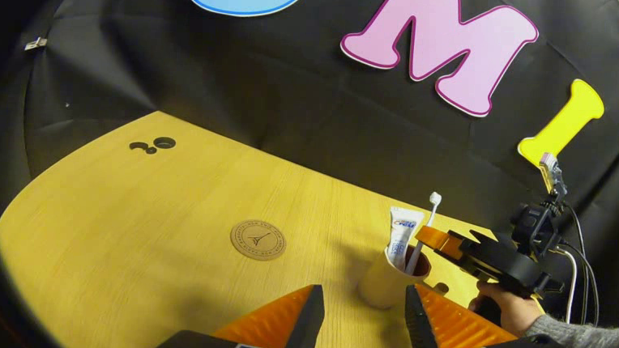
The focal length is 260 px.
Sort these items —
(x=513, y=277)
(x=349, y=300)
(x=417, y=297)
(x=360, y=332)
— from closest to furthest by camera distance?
1. (x=417, y=297)
2. (x=513, y=277)
3. (x=360, y=332)
4. (x=349, y=300)

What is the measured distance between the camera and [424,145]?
566 mm

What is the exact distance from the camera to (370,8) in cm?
39.8

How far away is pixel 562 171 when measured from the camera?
19.25 inches

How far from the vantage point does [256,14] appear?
1.414ft

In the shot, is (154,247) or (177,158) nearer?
(154,247)

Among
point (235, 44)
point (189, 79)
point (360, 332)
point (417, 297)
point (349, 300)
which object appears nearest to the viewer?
point (417, 297)

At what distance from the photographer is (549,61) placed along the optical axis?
348 mm

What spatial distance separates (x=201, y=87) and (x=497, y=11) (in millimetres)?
703

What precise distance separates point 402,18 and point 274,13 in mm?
256

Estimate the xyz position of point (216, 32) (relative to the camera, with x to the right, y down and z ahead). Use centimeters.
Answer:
(-22.4, -34.1, 46.6)

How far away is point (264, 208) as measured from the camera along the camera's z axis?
50.6 cm

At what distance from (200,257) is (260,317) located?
0.290 m

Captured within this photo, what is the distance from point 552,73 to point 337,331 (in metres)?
0.752

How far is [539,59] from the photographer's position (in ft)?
1.173

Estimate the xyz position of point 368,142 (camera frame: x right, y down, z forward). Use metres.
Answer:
(0.137, -0.086, 0.596)

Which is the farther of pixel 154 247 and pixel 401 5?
pixel 401 5

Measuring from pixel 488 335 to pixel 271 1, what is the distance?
59.9cm

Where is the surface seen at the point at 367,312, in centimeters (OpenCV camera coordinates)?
(7.7, 24.5, 34.1)

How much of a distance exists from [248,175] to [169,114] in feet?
1.113

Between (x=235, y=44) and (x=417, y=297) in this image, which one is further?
(x=235, y=44)

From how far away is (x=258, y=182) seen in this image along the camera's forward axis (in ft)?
1.880

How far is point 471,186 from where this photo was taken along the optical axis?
24.03 inches
